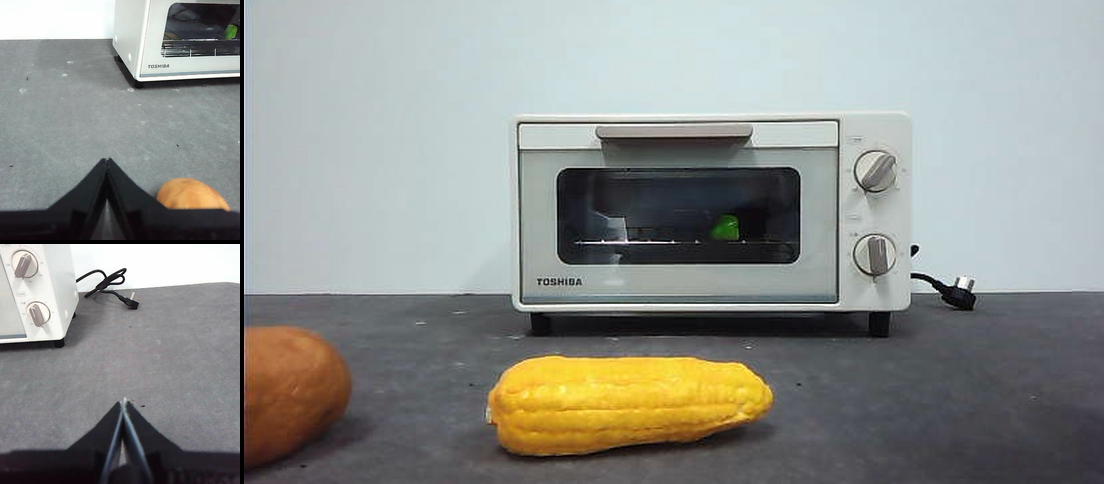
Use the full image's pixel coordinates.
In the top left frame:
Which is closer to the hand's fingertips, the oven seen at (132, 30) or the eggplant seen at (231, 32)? the oven
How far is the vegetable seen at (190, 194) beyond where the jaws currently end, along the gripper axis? 0.049 m
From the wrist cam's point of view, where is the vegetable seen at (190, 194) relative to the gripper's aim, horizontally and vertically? 0.068 m to the right and 0.051 m down
